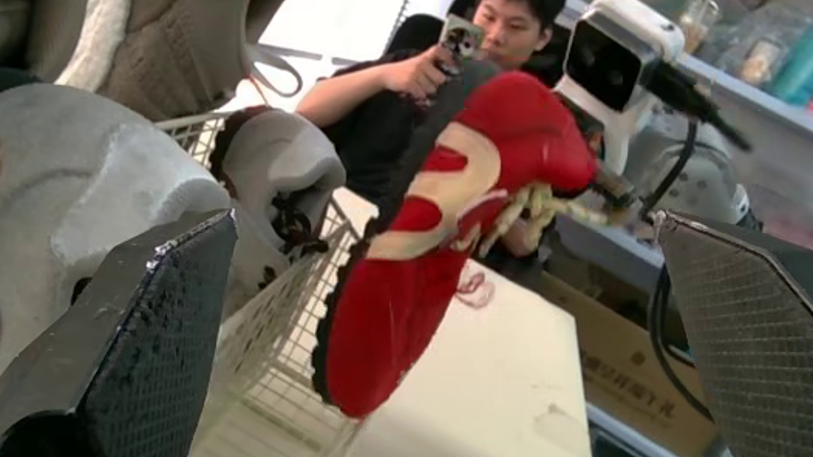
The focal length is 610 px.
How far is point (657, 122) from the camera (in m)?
0.36
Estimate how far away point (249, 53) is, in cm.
28.4
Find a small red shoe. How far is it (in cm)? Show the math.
Position in the image: (515, 136)
Edges: (314, 368), (562, 105)
Size in pixels = √((562 − 314)² + (368 − 105)²) = 361 px
Real size ≈ 15.6 cm
Distance = focal length × real size / size in pixels = 610 × 15.6 / 361 = 26.4 cm
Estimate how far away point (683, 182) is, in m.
0.37
